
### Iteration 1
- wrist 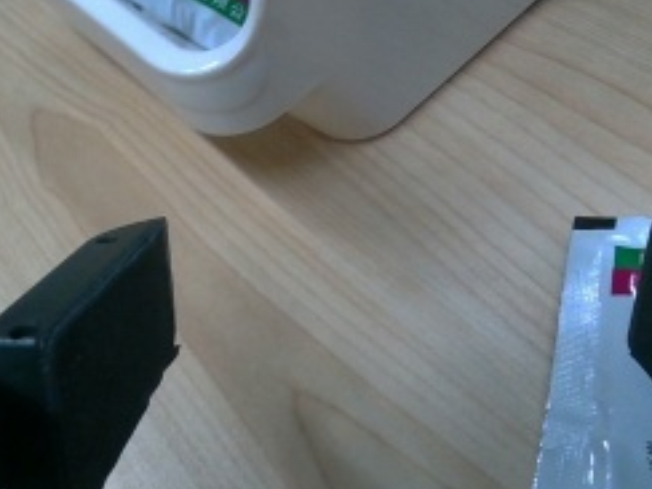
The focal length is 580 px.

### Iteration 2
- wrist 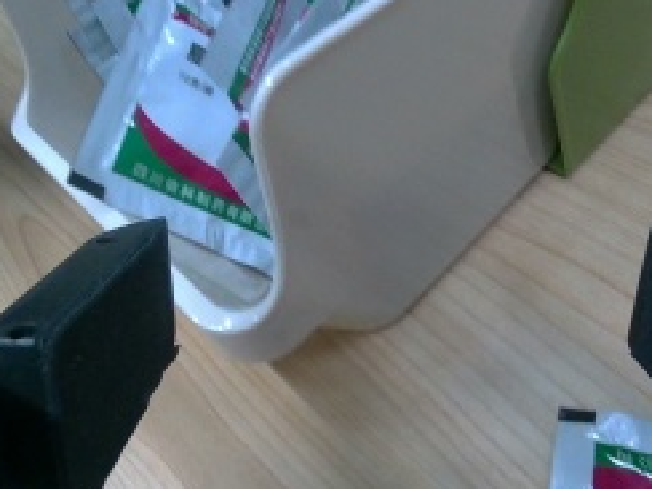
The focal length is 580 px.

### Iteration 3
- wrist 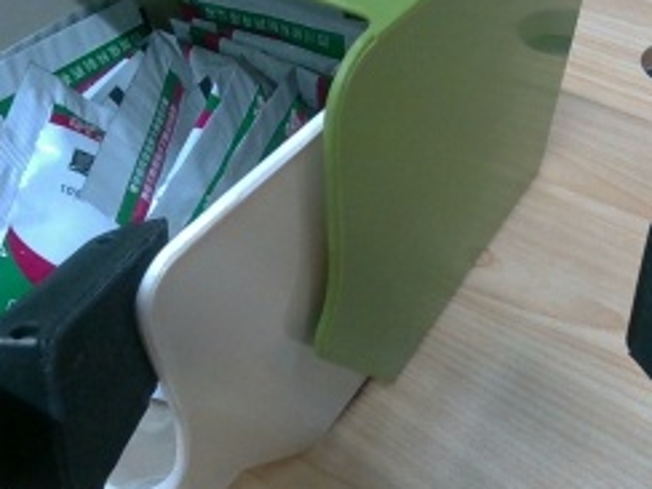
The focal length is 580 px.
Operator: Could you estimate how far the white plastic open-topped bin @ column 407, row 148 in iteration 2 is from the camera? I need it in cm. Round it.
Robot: 14 centimetres.
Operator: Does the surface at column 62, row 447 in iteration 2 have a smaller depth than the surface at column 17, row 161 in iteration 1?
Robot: Yes.
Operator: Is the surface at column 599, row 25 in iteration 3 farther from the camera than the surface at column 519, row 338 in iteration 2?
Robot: Yes.
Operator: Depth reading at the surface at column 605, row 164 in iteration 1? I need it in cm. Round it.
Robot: 15 centimetres.
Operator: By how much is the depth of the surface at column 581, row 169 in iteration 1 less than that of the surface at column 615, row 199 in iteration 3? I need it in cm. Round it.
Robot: 8 centimetres.
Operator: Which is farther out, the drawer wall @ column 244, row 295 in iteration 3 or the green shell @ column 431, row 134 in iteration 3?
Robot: The green shell.
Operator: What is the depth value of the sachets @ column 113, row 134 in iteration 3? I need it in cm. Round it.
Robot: 16 centimetres.
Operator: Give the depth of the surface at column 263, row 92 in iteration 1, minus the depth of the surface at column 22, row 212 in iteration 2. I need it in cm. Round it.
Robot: -14 centimetres.
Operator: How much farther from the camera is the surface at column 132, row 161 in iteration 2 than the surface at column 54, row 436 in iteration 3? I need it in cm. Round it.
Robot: 10 centimetres.
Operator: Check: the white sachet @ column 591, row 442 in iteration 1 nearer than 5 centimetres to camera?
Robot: No.
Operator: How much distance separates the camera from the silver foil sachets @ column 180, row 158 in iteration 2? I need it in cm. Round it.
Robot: 17 centimetres.
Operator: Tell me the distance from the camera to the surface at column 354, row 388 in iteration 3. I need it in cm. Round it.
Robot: 17 centimetres.
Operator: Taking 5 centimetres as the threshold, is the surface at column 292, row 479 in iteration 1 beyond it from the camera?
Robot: Yes.
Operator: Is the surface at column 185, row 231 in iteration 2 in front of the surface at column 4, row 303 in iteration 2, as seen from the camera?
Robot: Yes.
